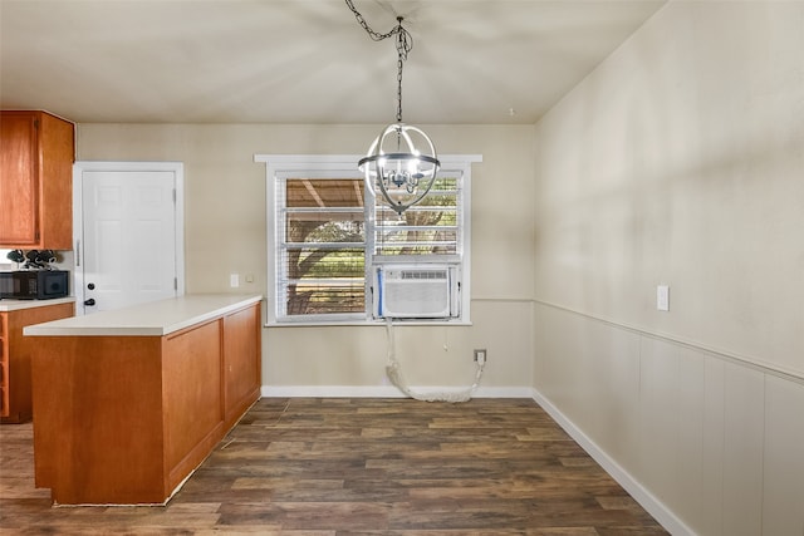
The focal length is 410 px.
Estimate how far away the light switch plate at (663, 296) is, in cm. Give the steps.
Opposite edges: (662, 285), (662, 311)
Real span ≈ 12.8 cm
Apparent span = 311 - 285 = 26 px
Distance from the camera = focal length × real span / apparent span = 410 × 12.8 / 26 = 201.8 cm
